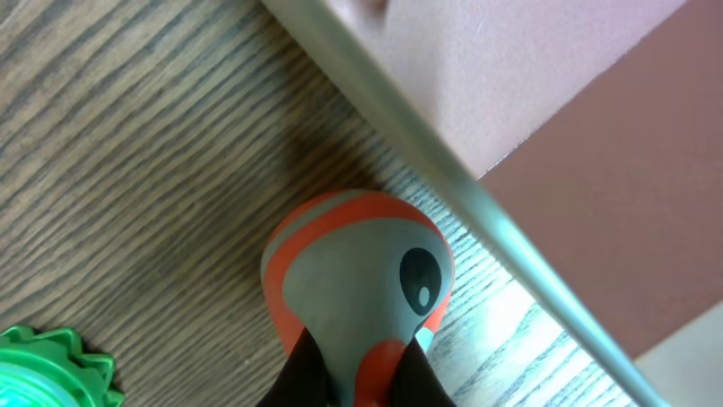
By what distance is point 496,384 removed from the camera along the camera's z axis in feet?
0.46

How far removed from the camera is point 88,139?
110 mm

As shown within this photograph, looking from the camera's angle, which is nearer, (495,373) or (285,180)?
(285,180)

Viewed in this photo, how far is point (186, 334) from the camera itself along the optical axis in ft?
0.42

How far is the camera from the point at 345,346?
7.4 centimetres

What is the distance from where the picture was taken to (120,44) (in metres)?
0.10

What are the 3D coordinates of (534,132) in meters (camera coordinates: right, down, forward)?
(0.053, -0.022, 0.112)

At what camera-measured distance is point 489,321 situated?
0.13 m

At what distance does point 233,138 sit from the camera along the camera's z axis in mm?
112

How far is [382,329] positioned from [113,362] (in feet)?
0.37

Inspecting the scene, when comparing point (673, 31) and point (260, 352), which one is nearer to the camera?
point (673, 31)

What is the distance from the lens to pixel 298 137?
113 millimetres

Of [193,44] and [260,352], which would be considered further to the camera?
[260,352]

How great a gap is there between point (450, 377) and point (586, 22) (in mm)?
127

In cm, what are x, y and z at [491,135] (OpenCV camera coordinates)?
(4.0, -2.2, 11.4)

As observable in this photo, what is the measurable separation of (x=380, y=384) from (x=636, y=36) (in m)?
0.12

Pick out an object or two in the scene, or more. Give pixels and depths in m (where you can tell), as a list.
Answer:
- box wall (453, 180)
- grey-and-red toy (356, 277): 0.078 m

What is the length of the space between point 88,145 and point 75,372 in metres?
0.07
